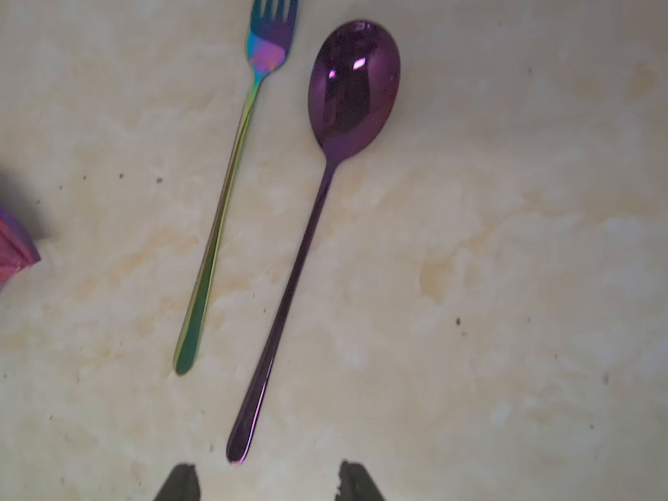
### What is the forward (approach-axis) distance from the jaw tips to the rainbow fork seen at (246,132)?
14.3 centimetres.

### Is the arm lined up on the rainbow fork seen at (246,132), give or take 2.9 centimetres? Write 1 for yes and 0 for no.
0

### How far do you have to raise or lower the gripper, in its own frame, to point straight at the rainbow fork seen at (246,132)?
Up by 3.9 centimetres.

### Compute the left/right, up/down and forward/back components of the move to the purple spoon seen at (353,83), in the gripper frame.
Right by 2.8 centimetres, up by 6.4 centimetres and forward by 12.2 centimetres.

